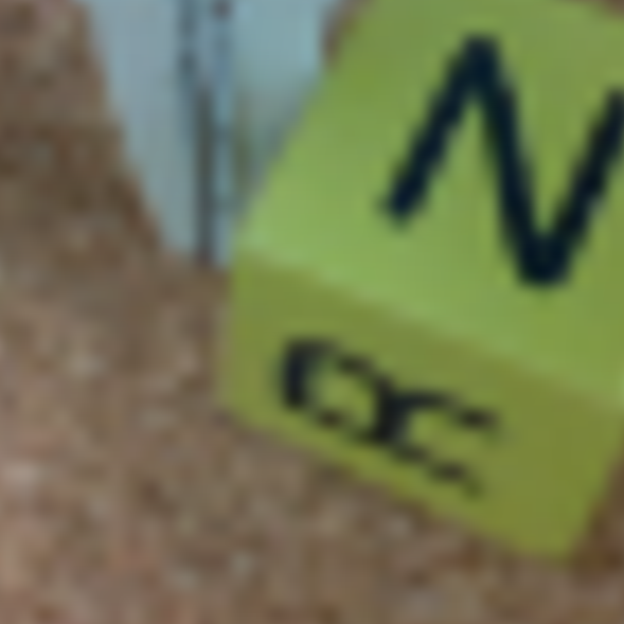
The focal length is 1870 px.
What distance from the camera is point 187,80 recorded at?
228 millimetres

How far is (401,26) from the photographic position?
0.557ft

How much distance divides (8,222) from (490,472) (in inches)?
2.25

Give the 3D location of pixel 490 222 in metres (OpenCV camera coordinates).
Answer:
(0.017, -0.008, 0.176)

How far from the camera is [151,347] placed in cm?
18.1

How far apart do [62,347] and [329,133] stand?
3.7 cm

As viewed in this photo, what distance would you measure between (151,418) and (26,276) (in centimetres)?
2.0

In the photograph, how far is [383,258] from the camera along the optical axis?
14.4 centimetres

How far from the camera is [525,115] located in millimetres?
202

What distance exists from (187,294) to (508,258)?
36mm

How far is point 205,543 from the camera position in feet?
0.565

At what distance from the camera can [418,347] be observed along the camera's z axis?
0.479ft

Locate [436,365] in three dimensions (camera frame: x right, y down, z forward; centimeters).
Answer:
(1.0, 0.4, 14.8)

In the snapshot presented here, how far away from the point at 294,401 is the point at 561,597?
0.030m

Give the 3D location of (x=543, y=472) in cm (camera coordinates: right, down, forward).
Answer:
(1.9, 1.3, 15.6)

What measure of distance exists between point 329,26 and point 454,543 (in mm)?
52

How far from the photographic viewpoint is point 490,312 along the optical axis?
143mm

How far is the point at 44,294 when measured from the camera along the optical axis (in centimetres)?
18.4
